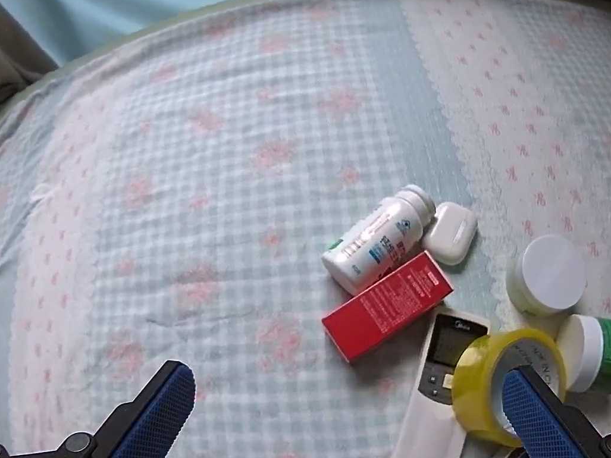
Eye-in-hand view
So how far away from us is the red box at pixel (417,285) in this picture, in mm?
293 millimeters
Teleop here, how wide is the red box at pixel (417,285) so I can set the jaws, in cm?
4.2 centimeters
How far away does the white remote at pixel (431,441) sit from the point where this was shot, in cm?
26.7 centimeters
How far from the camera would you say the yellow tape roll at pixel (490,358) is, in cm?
25.1 centimeters
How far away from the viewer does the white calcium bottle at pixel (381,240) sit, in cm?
30.0 centimeters
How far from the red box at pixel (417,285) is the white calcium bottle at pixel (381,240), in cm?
4.8 centimeters
